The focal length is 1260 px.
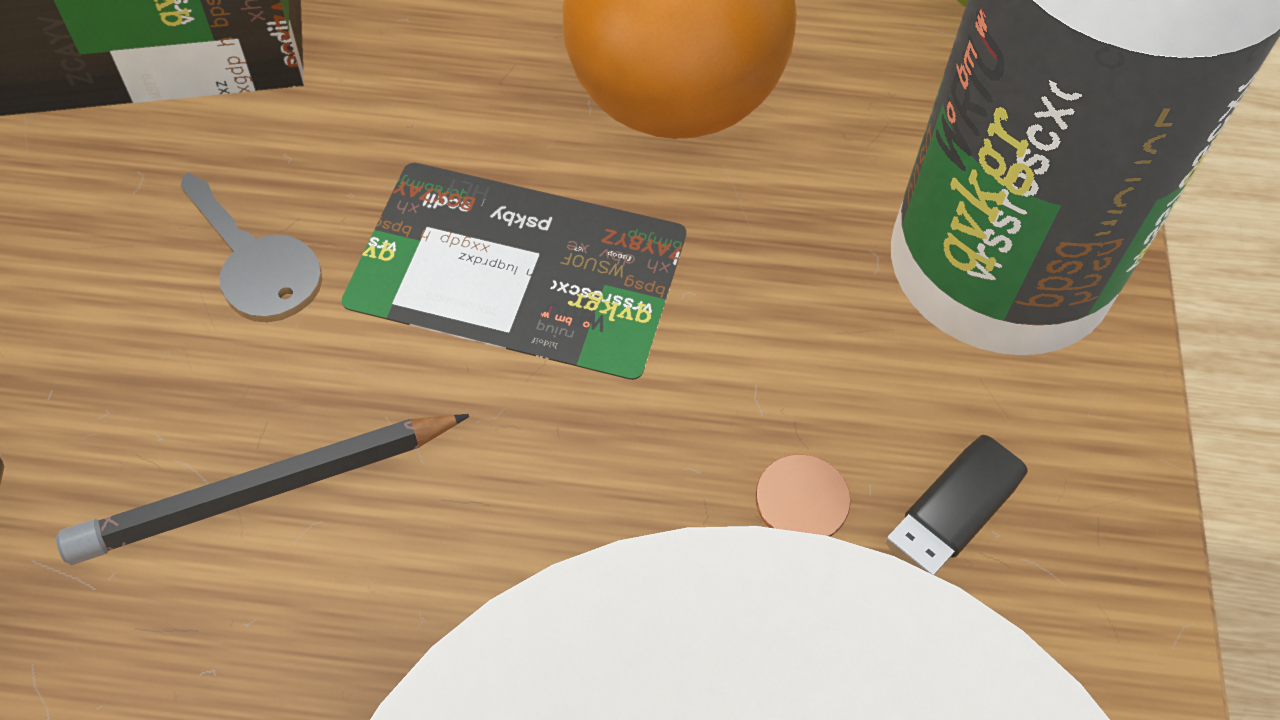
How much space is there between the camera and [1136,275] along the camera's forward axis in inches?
14.18

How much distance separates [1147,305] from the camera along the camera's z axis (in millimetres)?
355

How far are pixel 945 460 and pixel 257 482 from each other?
0.174m

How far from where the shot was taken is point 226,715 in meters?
0.288

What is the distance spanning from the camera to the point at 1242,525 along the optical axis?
3.964ft

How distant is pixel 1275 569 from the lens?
1185 mm

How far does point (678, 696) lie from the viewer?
286 mm

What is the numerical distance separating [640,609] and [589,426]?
5.9 centimetres

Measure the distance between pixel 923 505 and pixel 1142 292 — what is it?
10.2cm

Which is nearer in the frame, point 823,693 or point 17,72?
point 823,693

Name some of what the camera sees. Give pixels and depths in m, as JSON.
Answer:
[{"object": "coin", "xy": [803, 496], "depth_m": 0.319}, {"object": "pencil", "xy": [247, 488], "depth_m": 0.308}]

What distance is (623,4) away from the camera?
0.332 meters

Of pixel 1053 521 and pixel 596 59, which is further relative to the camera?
pixel 596 59

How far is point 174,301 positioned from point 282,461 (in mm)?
66

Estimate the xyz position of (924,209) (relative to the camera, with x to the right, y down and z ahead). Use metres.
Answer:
(0.074, -0.039, 0.328)

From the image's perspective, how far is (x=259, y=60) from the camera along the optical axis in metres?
0.376

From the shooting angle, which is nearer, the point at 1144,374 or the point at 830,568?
the point at 830,568

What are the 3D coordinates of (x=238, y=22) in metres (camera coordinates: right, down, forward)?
(-0.115, -0.097, 0.363)
